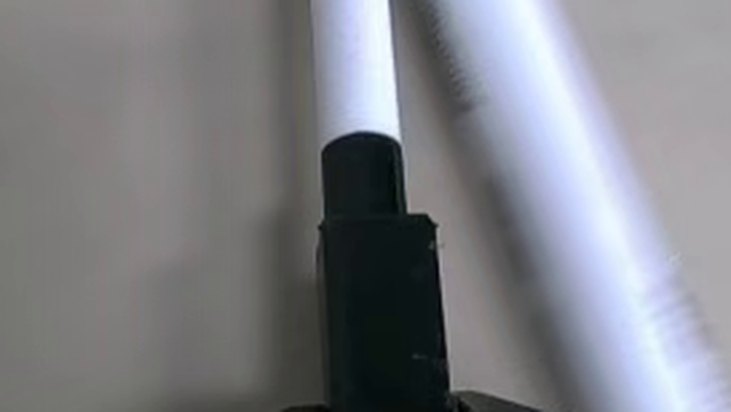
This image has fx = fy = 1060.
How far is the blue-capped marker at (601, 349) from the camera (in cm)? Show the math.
True size ≈ 1.6 cm
Endpoints: (552, 371), (692, 309)
Apparent size = √((692 - 552)² + (371 - 309)²) = 153 px
Distance = focal length · true size / apparent size = 1060 · 1.6 / 153 = 11.1 cm
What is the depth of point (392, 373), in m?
0.096
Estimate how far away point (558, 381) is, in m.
0.112
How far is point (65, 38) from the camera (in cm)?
12.4
